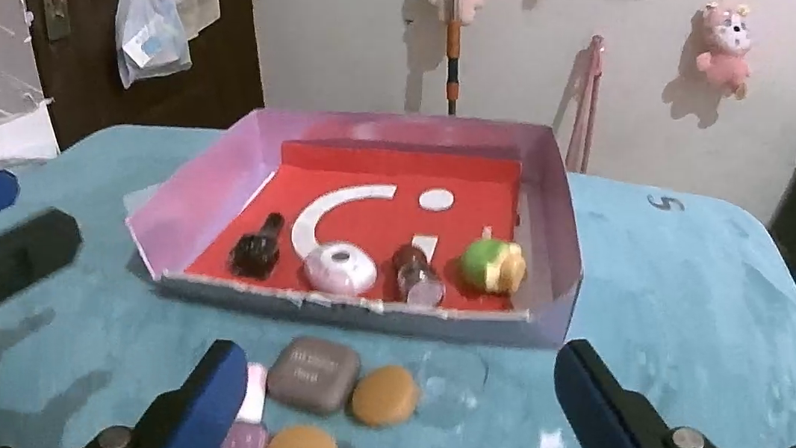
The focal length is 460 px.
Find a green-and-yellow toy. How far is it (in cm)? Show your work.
Position in the image: (491, 265)
Edge pixels: (466, 249), (523, 281)
Size in the image = √((523 − 466)² + (281 − 249)²) = 65 px
True size ≈ 4.6 cm
Depth = focal length × true size ÷ size in the image = 460 × 4.6 ÷ 65 = 32.6 cm
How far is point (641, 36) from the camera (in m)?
1.037
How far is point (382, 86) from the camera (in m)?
1.372
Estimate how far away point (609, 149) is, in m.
1.251
